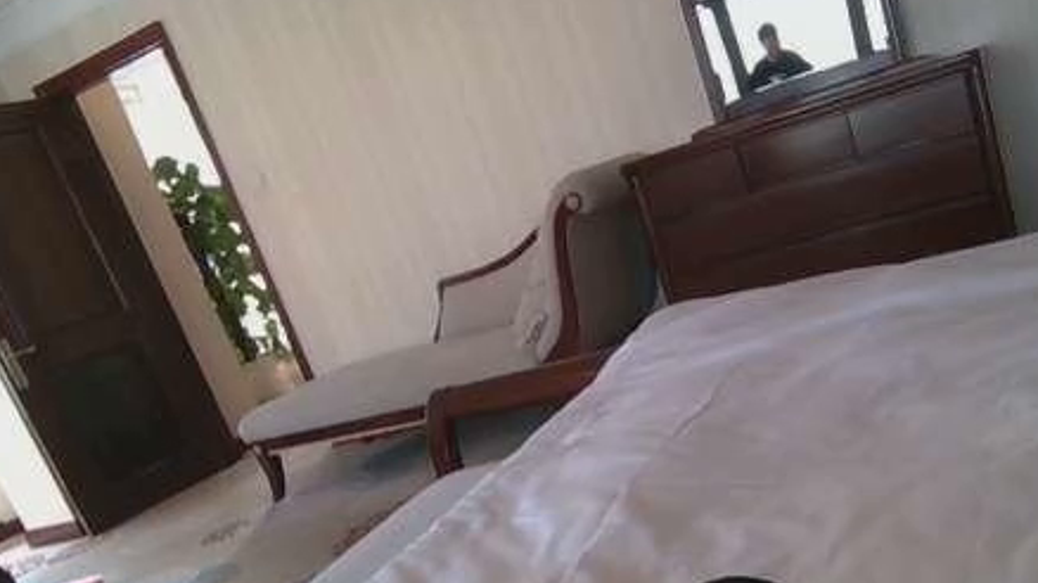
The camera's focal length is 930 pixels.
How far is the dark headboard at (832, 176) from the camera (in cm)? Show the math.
Actual size ≈ 112.4 cm
Edges: (643, 217), (996, 142)
Apparent size = √((996 − 643)² + (217 − 142)²) = 361 px
Depth = focal length × actual size / apparent size = 930 × 112.4 / 361 = 289.6 cm
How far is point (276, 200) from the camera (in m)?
4.258
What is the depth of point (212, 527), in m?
3.872
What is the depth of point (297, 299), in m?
4.430
